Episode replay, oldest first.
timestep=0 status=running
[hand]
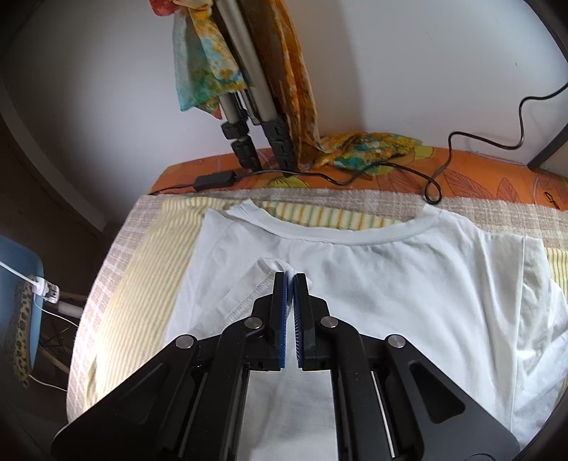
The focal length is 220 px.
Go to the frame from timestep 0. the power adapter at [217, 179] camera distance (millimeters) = 283
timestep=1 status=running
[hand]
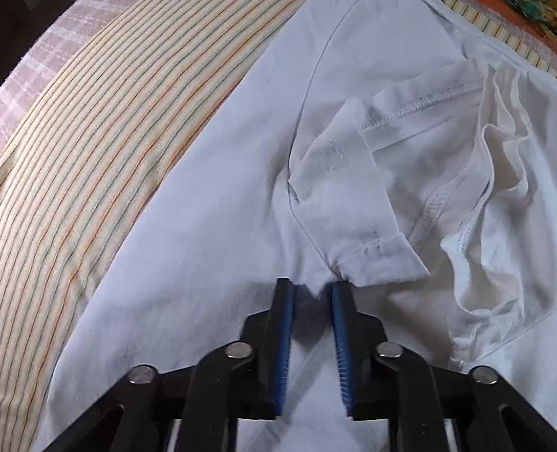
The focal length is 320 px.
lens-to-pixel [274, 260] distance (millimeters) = 128
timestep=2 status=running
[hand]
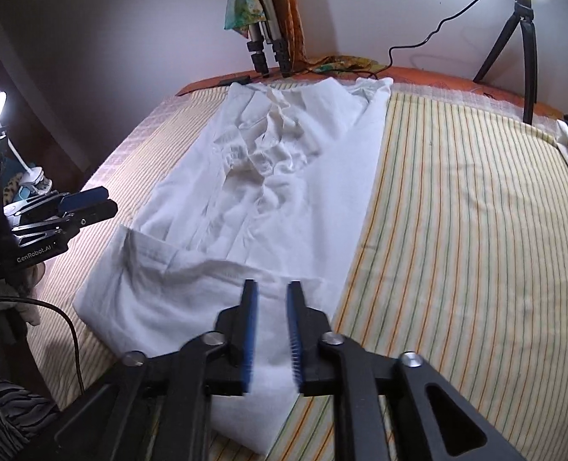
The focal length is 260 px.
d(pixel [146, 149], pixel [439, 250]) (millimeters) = 434
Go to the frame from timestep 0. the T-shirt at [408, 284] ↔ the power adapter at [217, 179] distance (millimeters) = 255
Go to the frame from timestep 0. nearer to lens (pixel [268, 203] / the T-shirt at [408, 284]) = T-shirt at [408, 284]
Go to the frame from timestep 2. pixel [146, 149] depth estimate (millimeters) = 381
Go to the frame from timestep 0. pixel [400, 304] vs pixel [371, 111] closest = pixel [400, 304]
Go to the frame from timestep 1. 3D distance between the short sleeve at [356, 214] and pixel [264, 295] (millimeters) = 49
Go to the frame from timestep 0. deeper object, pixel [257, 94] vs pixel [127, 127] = pixel [127, 127]
